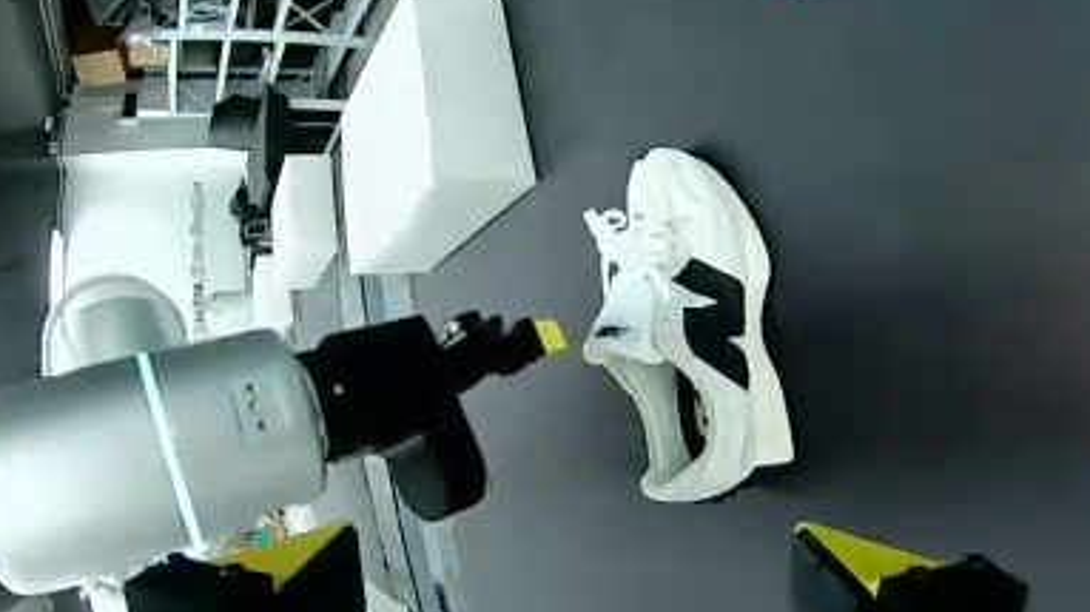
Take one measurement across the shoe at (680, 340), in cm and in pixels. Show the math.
Physical size ≈ 28.4 cm
Endpoints: (656, 149), (701, 499)
Size in the image = √((701 − 656)² + (499 − 149)²) = 353 px
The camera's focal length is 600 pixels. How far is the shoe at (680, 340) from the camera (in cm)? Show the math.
Depth = focal length × physical size ÷ size in the image = 600 × 28.4 ÷ 353 = 48.3 cm
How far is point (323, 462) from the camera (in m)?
0.264
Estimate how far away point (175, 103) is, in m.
3.830
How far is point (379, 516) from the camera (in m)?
1.477
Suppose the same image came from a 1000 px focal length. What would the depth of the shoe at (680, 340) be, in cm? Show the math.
Depth = focal length × physical size ÷ size in the image = 1000 × 28.4 ÷ 353 = 80.5 cm
